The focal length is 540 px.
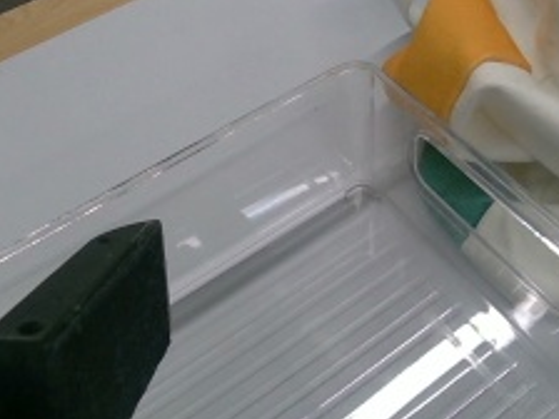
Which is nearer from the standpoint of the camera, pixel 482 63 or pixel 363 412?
pixel 482 63

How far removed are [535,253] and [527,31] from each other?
8.9 centimetres

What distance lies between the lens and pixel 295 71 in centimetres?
32.8

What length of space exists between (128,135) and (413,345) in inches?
7.78

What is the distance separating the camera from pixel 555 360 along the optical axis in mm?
206

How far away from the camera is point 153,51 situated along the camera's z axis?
0.360 metres

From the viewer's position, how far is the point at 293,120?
304 mm

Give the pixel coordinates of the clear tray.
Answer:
(320, 330)

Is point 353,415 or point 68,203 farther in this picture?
point 68,203

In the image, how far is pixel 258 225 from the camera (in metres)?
0.267

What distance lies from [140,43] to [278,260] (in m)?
0.198

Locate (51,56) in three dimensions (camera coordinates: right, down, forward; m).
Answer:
(-0.151, -0.102, 0.373)

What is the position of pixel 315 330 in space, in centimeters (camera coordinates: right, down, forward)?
(1.6, 5.2, 23.0)

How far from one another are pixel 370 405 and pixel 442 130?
0.358 feet

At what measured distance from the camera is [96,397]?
2.92 inches

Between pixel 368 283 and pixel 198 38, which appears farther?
pixel 198 38

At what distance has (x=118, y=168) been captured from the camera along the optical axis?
30.3cm

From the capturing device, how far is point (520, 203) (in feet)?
0.593
